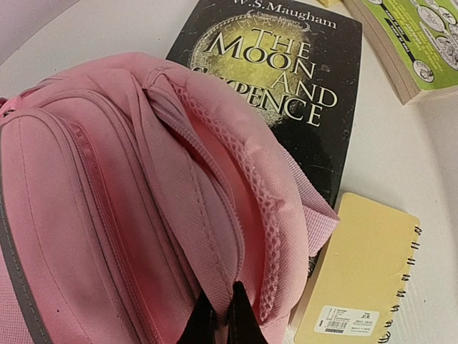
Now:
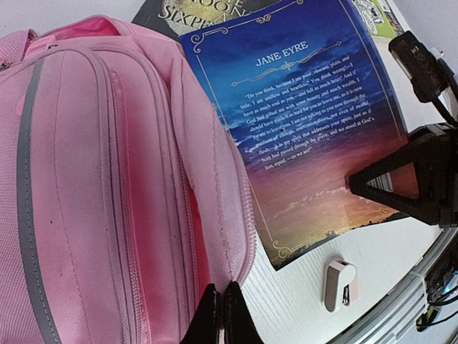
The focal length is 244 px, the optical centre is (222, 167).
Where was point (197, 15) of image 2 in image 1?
[243, 80]
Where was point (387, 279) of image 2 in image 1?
out of view
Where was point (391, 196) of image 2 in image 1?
out of view
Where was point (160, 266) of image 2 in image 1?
out of view
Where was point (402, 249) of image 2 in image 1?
out of view
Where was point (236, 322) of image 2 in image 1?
on the gripper
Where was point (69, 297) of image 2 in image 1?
out of view
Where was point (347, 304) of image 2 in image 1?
out of view
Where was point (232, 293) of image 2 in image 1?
on the gripper
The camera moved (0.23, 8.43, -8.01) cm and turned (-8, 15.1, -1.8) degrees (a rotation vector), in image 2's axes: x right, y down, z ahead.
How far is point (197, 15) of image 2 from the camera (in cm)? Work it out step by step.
In image 1: (243, 80)
Lens distortion: too large to triangulate
Depth ≈ 23.5 cm
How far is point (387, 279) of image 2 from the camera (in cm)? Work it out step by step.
In image 1: out of view, so can't triangulate
Depth ≈ 28.1 cm
